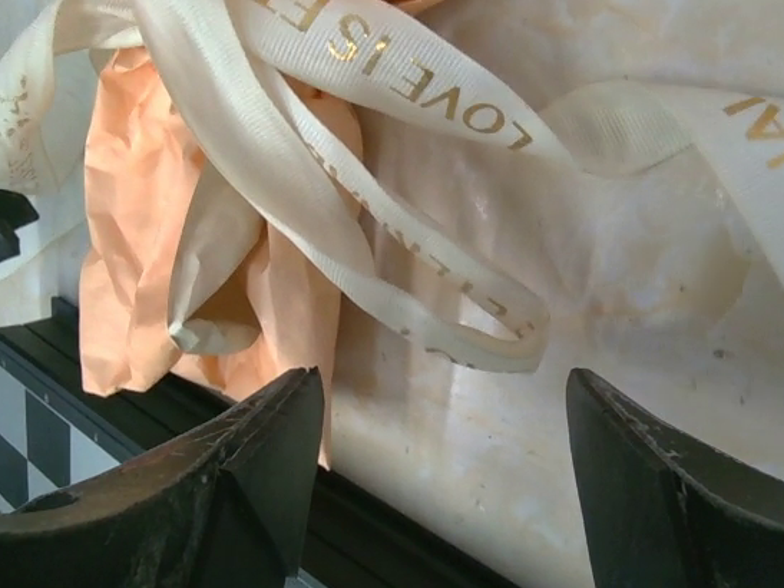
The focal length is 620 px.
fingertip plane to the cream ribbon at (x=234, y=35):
0.042 m
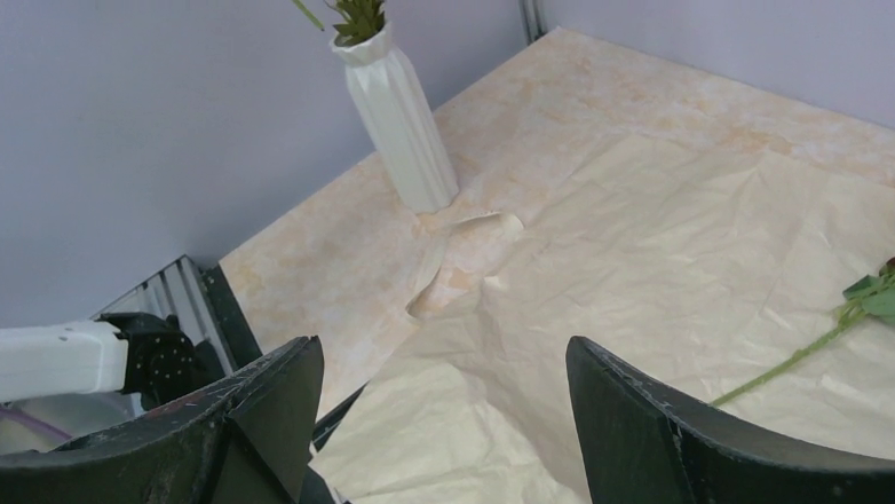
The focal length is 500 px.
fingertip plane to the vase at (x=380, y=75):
0.421 m
